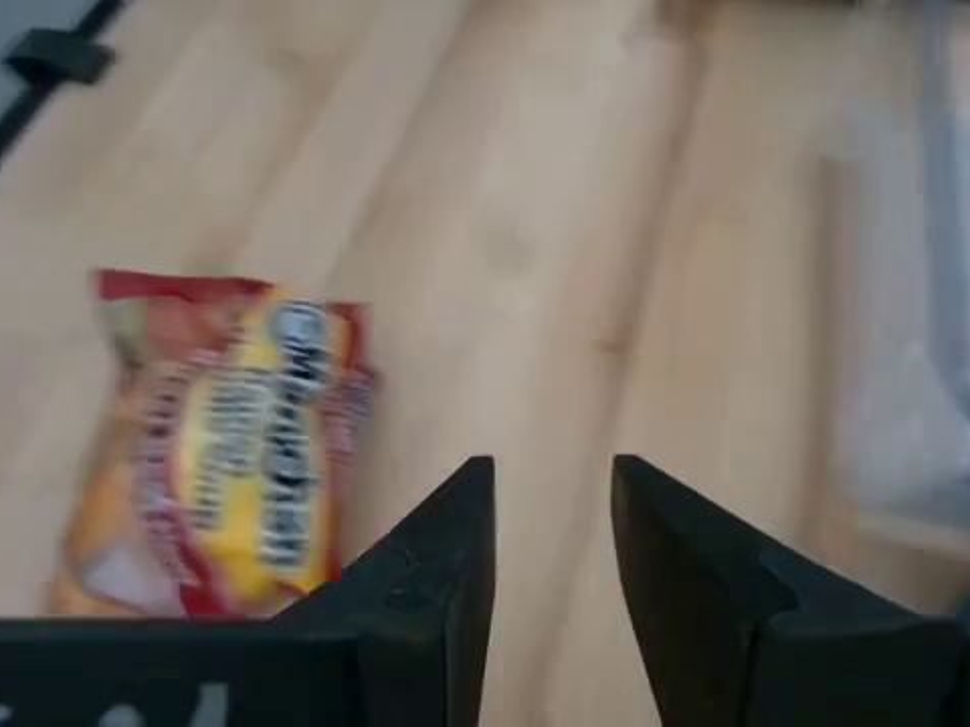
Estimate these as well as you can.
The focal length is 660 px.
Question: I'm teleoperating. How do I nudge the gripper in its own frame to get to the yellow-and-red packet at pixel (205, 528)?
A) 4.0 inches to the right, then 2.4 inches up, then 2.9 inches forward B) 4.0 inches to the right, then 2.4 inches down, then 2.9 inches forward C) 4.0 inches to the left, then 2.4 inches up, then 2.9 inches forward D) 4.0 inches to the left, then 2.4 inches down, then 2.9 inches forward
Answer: D

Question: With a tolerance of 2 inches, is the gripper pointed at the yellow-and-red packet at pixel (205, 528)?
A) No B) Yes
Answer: A

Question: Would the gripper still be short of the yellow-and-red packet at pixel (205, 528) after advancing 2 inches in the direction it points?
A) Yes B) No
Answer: A

